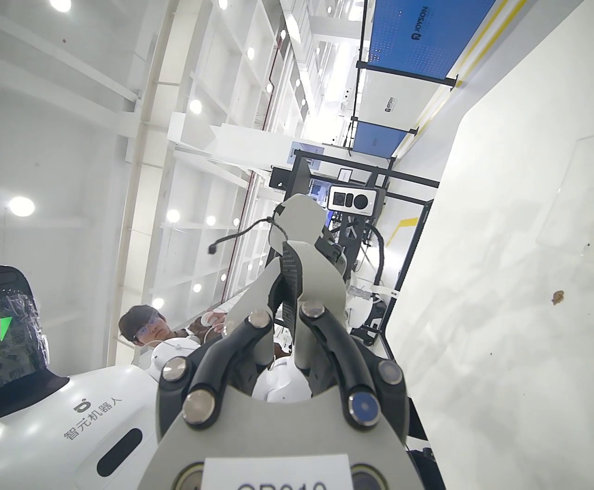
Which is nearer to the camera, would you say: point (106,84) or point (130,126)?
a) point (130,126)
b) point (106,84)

b

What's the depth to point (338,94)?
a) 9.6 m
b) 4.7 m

b

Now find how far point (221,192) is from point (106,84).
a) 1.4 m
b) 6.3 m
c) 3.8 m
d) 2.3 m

d

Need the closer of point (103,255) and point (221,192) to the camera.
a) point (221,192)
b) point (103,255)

b

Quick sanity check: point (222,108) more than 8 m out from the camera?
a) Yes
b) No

b

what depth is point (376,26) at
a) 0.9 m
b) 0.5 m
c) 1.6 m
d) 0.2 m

c

